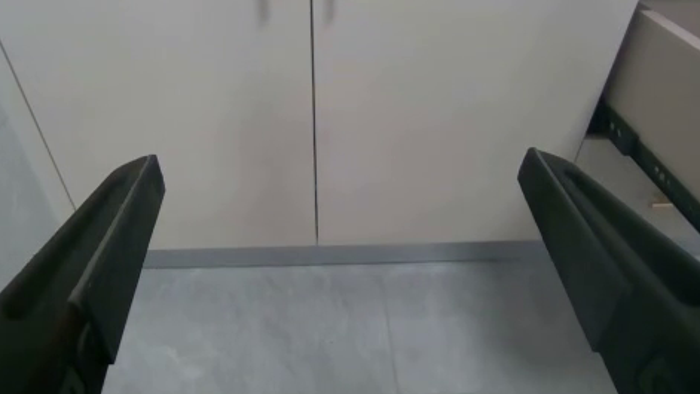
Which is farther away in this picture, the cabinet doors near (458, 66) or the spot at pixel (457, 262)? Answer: spot at pixel (457, 262)
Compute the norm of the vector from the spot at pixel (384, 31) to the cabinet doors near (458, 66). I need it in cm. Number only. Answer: 11.4
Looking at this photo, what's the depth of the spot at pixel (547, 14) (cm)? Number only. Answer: 61.1
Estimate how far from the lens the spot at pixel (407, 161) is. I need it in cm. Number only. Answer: 75.1
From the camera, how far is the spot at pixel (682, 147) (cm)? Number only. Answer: 57.9
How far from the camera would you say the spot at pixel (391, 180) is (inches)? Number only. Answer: 30.6
